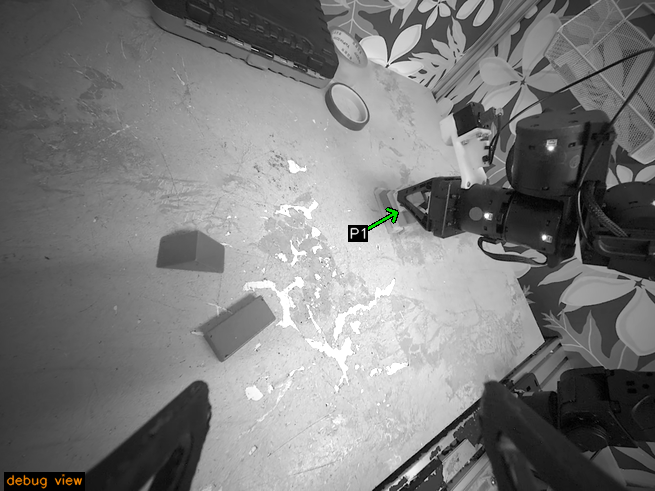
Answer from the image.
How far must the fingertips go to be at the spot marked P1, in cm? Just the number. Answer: 37.1
